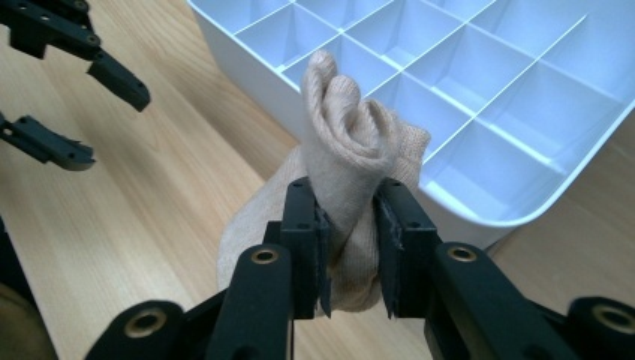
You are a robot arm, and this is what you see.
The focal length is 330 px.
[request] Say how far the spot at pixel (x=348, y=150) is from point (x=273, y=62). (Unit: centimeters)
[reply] The 3D distance between the spot at pixel (x=348, y=150) and point (x=273, y=62) comes to 26.5 centimetres.
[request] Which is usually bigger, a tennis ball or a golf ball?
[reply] A tennis ball is usually bigger than a golf ball.
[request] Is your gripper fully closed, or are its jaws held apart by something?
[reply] My jaws are partly open, held apart by the fabric pinched between them.
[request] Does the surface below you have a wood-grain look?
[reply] Yes, it has a light wood grain.
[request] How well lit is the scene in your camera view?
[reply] Fairly bright, with soft shadows.
